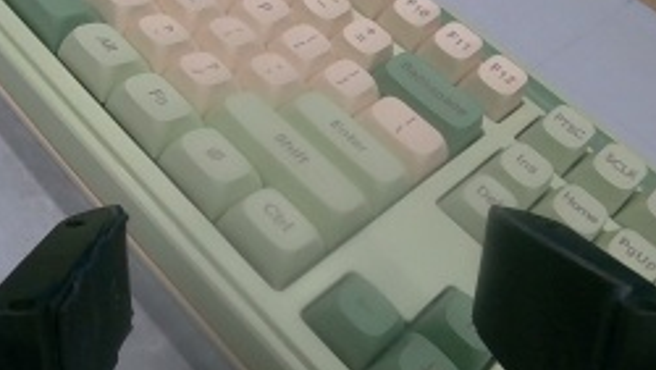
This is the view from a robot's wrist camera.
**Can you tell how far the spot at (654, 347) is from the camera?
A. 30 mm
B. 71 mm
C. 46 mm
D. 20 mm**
B

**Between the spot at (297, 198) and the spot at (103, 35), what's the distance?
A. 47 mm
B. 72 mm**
B

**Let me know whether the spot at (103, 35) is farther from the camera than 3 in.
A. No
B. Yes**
B

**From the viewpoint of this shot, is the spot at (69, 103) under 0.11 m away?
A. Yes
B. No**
B

